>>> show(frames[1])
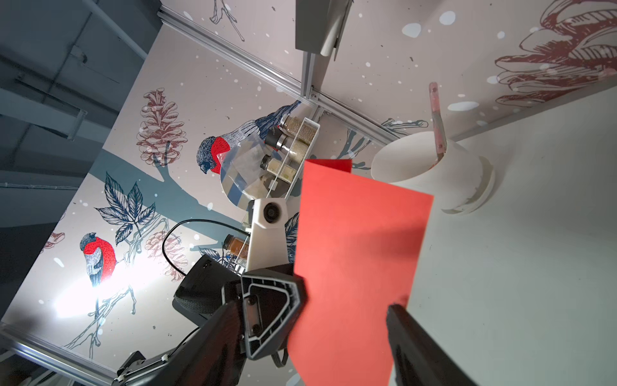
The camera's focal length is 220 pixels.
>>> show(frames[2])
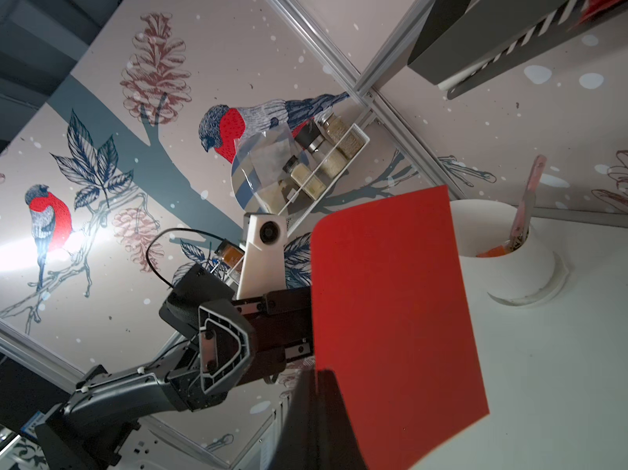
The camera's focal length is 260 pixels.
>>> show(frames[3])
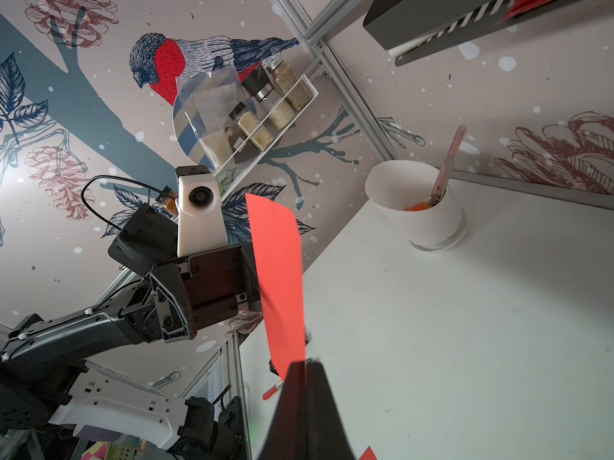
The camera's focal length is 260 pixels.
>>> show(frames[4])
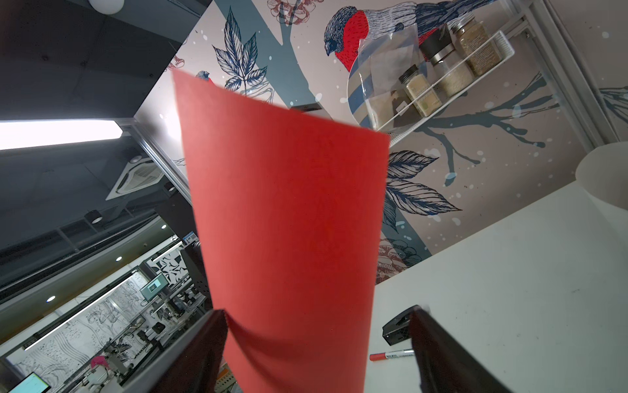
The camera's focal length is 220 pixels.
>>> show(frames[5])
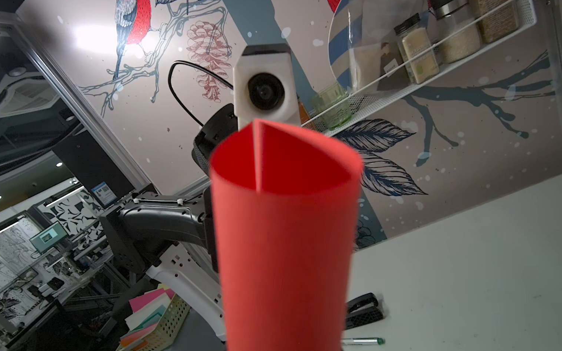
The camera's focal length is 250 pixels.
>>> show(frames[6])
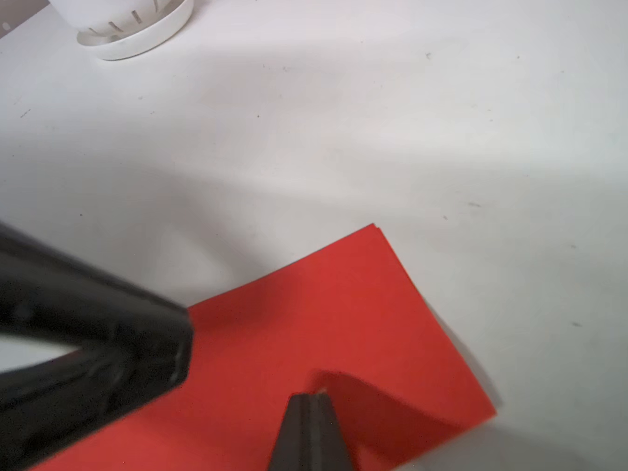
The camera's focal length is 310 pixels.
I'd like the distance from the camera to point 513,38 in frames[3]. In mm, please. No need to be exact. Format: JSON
{"estimate_mm": 364}

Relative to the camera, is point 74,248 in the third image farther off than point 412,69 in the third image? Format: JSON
{"estimate": true}

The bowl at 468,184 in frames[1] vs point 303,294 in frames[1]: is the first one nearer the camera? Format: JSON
{"estimate": false}

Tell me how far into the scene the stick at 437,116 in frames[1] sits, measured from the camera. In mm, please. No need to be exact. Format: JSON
{"estimate_mm": 372}

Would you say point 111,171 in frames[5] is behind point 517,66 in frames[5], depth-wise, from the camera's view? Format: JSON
{"estimate": true}

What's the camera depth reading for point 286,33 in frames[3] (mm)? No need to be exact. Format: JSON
{"estimate_mm": 655}

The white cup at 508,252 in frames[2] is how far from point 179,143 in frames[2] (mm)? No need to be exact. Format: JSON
{"estimate_mm": 742}

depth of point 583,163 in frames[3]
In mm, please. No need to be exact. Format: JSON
{"estimate_mm": 406}

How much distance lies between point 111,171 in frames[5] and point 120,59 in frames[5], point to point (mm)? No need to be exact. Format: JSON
{"estimate_mm": 366}

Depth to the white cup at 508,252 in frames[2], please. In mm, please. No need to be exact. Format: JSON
{"estimate_mm": 407}

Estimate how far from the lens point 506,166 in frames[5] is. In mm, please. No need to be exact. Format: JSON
{"estimate_mm": 620}

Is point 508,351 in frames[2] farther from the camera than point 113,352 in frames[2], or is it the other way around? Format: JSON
{"estimate": "point 113,352 in frames[2]"}

